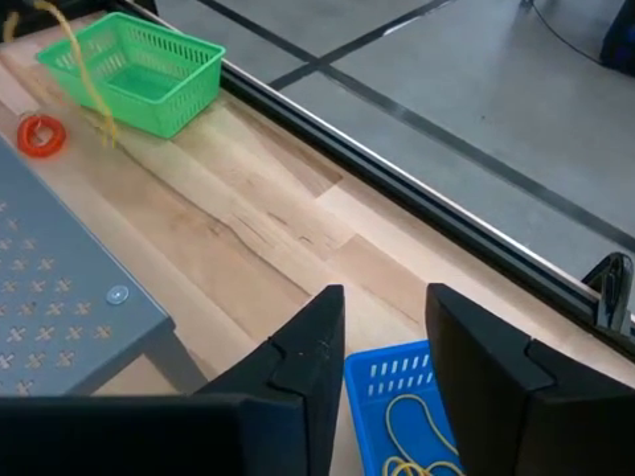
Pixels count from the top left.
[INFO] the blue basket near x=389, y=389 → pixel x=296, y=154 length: 25.6 centimeters
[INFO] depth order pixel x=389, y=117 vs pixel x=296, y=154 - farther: pixel x=389, y=117
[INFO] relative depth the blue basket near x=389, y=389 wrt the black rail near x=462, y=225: -8.6 centimeters
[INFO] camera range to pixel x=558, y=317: 33.6 centimeters
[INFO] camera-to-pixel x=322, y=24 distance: 230.5 centimeters
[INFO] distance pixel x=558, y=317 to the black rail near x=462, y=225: 11.0 centimeters
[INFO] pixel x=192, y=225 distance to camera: 39.1 centimeters
